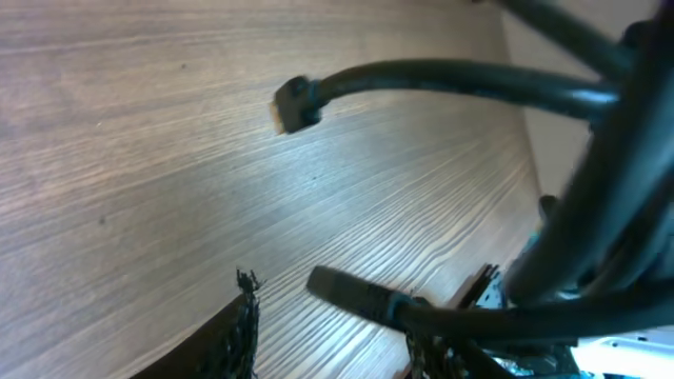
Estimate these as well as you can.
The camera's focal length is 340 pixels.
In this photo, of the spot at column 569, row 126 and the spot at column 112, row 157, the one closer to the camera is the spot at column 112, row 157.
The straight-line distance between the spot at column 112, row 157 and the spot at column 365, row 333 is 324 millimetres.
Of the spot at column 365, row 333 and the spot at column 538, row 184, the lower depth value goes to the spot at column 365, row 333.
